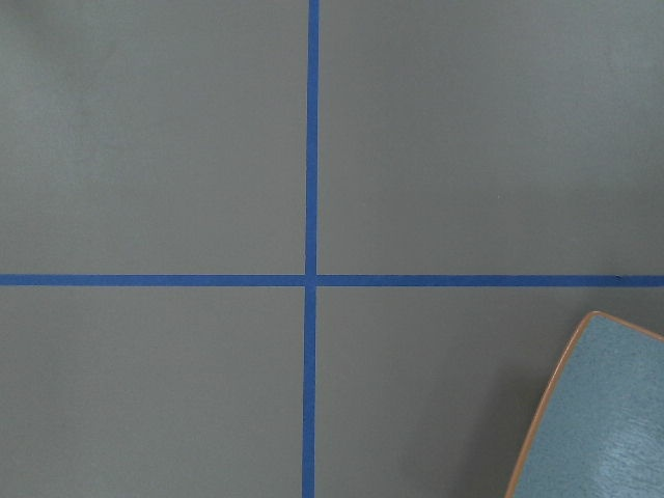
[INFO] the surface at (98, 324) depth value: 41.8 cm
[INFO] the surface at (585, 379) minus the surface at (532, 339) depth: -5.7 cm
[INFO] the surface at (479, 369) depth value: 40.7 cm
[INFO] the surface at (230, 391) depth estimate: 40.7 cm
